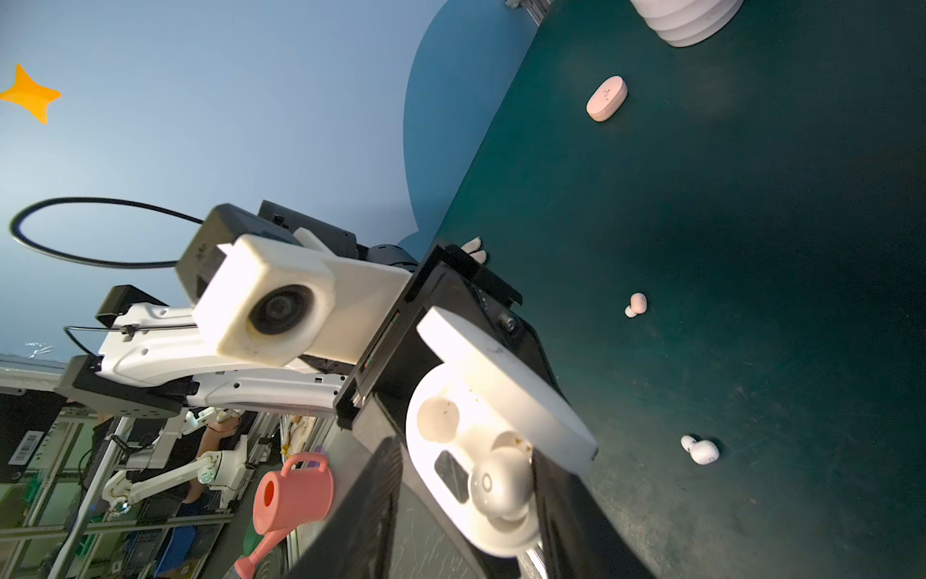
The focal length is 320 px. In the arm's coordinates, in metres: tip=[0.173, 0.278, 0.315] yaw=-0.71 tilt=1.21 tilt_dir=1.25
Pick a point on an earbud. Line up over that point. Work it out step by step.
Earbud: pixel (503, 477)
Going straight down, the gripper lands at: (481, 451)
Gap right in the picture ≈ 0.009 m
Gap up in the picture ≈ -0.006 m
Picture right, in the arm's axes = (cos(yaw), sin(yaw)) = (cos(-0.71), sin(-0.71)) = (0.758, -0.652)
Picture up, in the arm's axes = (-sin(yaw), cos(yaw)) = (0.652, 0.758)
Move = gap right · picture right + gap up · picture up = 0.009 · (0.758, -0.652) + (-0.006) · (0.652, 0.758) = (0.003, -0.010) m
Goal = tip + move = (0.173, 0.278) + (0.003, -0.010) = (0.176, 0.268) m
Distance to move = √(0.003² + (-0.010)²) = 0.010 m
Lined up to begin with (within 0.02 m)? 0.010 < 0.02, so yes
